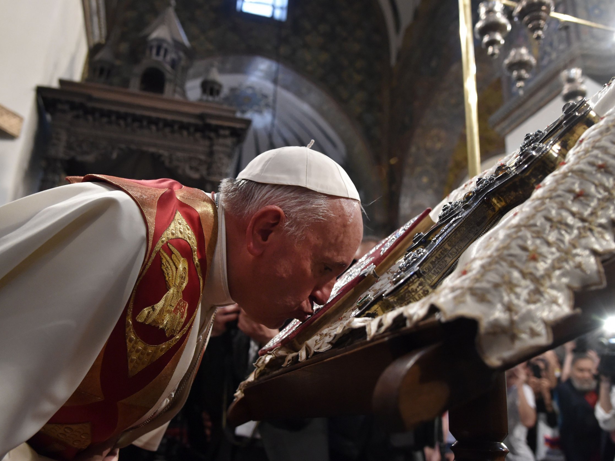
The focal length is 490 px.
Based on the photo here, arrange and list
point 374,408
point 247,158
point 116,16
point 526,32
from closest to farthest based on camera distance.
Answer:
point 374,408 < point 526,32 < point 116,16 < point 247,158

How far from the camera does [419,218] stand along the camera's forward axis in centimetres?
137

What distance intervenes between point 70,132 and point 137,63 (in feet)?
4.63

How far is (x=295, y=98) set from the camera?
9.65m

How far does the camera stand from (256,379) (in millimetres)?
1121

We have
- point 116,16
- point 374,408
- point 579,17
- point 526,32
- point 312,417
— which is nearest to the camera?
point 374,408

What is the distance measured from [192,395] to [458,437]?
1809mm

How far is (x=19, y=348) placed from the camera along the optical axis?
87 cm

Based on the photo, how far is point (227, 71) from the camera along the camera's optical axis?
360 inches

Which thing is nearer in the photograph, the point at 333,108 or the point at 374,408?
the point at 374,408

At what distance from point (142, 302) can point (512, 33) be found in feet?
18.7

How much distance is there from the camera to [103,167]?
4.88 meters

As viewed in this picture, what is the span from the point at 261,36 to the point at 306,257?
891 centimetres

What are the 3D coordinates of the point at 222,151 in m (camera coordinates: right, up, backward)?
(-0.78, 0.73, -4.51)

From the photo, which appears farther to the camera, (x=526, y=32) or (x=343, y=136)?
(x=343, y=136)

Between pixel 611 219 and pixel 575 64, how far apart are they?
4.01 metres

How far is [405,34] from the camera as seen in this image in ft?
28.8

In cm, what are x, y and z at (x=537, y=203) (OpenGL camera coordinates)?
(31, 4, -64)

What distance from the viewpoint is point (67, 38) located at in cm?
476

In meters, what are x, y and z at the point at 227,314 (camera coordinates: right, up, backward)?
(-0.36, -0.39, -2.24)

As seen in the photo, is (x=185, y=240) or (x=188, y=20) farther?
(x=188, y=20)

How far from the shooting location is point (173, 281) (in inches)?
44.4

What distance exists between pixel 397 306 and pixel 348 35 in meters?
9.55
